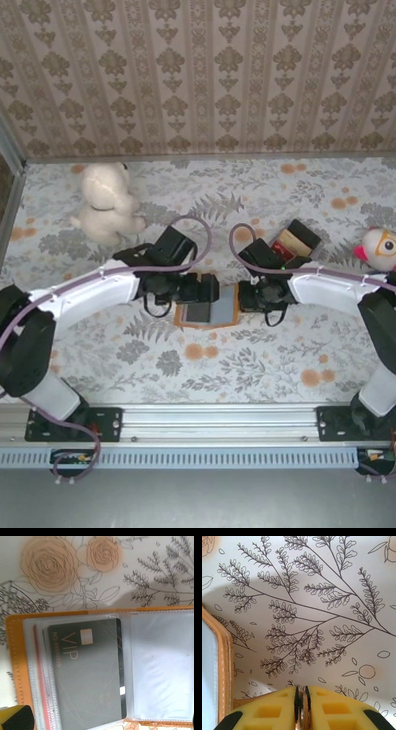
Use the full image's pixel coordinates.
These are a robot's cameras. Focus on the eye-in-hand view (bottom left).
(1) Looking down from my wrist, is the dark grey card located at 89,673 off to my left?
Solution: yes
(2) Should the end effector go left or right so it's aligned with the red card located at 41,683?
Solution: left
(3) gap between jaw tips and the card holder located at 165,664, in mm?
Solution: 72 mm
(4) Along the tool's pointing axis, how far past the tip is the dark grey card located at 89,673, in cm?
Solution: 4.9 cm
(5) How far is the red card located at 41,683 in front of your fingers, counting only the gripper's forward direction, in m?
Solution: 0.038 m
